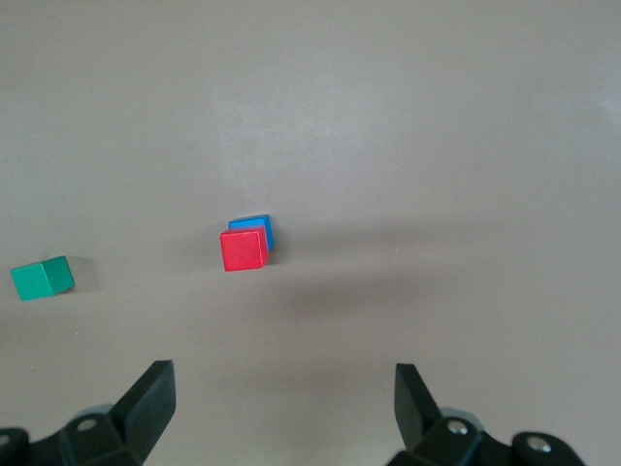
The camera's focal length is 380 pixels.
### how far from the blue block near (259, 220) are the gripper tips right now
Distance is 36.4 centimeters.

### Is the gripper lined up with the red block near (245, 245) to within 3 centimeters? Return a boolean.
False

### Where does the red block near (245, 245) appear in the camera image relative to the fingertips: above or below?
In the camera image, the red block near (245, 245) is above the fingertips.

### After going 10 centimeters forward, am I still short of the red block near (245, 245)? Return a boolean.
True

